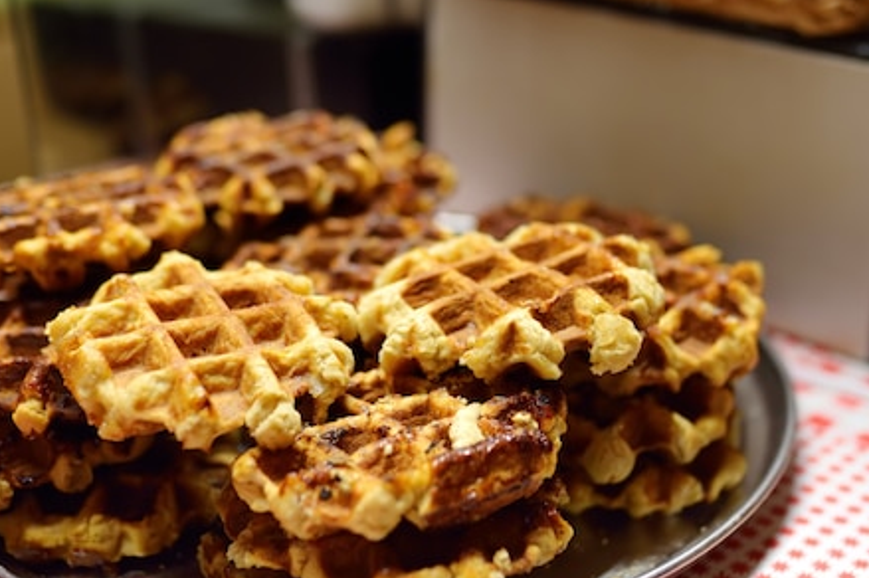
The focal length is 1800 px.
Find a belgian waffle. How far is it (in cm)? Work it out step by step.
Pixel: (406, 557)
Endpoints: (228, 557), (569, 541)
Size in the image = √((569 - 228)² + (557 - 541)²) = 341 px
Physical size ≈ 11.4 cm
Depth = focal length × physical size / size in the image = 1800 × 11.4 / 341 = 60.2 cm
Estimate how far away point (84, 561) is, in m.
0.661
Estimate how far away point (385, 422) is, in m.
0.616
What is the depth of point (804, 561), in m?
0.685
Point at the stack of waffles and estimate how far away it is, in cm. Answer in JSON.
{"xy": [321, 373], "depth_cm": 62.8}
